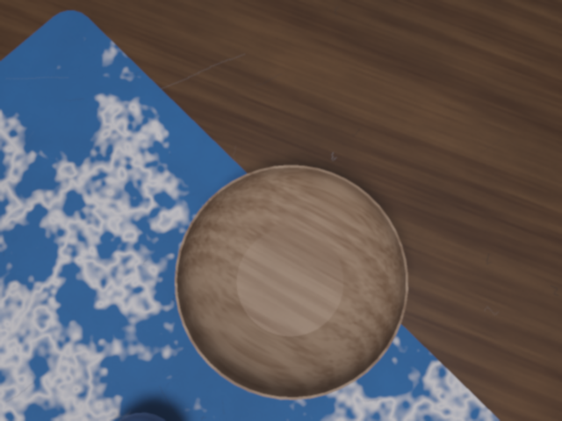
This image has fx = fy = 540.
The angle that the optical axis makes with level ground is 79 degrees.
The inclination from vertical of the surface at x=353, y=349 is 47 degrees.
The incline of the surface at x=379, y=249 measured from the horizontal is 48 degrees.
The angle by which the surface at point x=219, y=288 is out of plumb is 59 degrees.
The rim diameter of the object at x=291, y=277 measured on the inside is 11.1 centimeters.
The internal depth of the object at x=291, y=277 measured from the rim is 3.0 centimeters.
